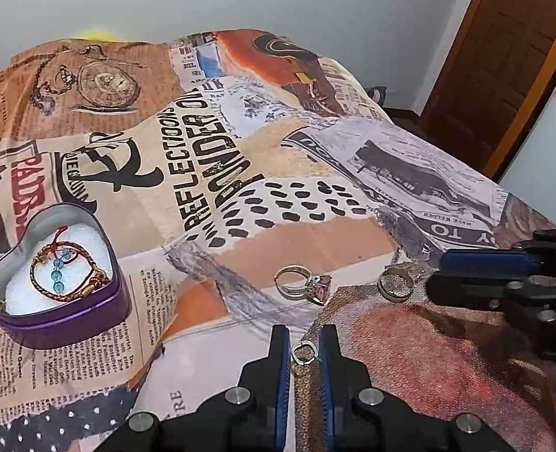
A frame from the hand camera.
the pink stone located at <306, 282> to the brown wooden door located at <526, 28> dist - 203.5 centimetres
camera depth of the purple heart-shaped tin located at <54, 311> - 13.8 centimetres
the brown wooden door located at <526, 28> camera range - 109.8 centimetres
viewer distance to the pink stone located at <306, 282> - 17.0 centimetres
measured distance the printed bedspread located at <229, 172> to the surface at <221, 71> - 49.4 centimetres
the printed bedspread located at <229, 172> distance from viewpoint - 27.2 centimetres
